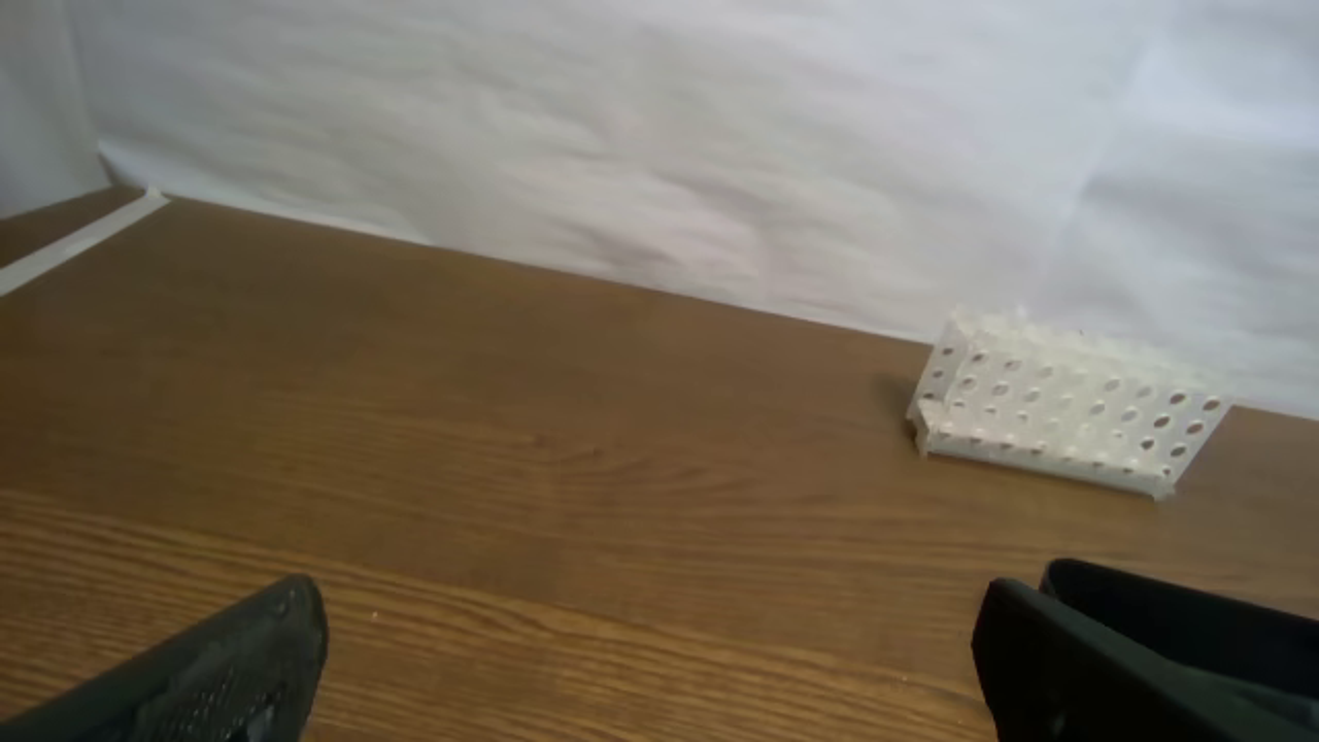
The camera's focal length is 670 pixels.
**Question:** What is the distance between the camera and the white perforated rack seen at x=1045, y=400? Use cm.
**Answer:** 45.3 cm

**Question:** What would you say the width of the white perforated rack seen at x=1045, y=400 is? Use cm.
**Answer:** 9.9 cm

